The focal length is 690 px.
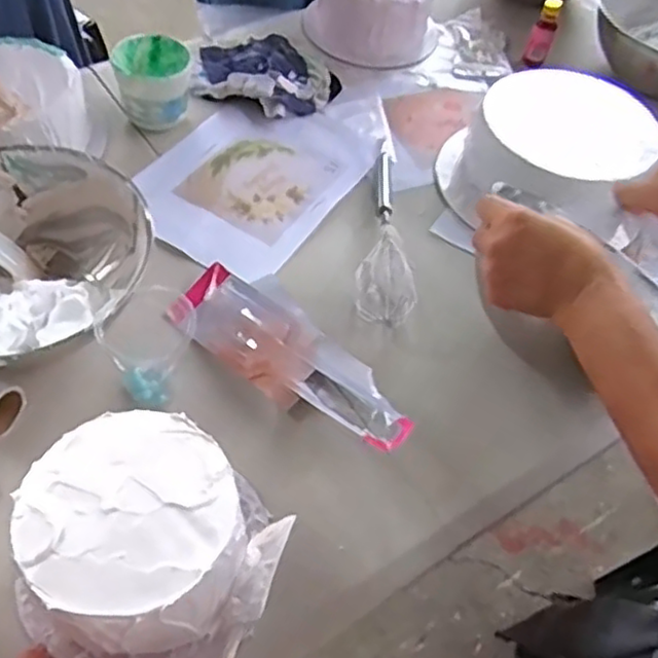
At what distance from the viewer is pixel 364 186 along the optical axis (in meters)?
0.846

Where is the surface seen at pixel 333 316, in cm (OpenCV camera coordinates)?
(0.4, -1.3, 71.5)

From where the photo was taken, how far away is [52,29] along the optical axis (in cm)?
107.2

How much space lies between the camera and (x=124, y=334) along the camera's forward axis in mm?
660

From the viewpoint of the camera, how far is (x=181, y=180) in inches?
32.05

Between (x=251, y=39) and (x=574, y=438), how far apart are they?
0.714m

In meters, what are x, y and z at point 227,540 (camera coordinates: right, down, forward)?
(-0.069, 0.144, 0.467)

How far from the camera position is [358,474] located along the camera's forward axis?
0.606m

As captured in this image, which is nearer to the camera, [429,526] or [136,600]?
[136,600]

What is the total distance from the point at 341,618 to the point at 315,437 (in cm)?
15.5

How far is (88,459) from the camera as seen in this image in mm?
491

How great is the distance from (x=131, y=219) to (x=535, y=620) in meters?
0.587

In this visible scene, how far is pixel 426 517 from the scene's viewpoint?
0.587 metres

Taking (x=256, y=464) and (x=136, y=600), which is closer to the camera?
(x=136, y=600)

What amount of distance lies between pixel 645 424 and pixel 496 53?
779 millimetres

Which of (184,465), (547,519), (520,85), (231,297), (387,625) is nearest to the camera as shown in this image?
(184,465)

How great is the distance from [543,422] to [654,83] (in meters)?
0.611

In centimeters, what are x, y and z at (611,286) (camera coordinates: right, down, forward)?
(19.2, -2.9, 48.8)

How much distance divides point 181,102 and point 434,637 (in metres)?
1.020

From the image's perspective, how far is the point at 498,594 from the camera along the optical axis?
1.309m

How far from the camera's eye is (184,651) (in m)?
0.505

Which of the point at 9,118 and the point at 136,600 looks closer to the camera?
the point at 136,600

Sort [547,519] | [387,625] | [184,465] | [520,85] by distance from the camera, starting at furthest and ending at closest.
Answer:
[547,519] > [387,625] > [520,85] > [184,465]
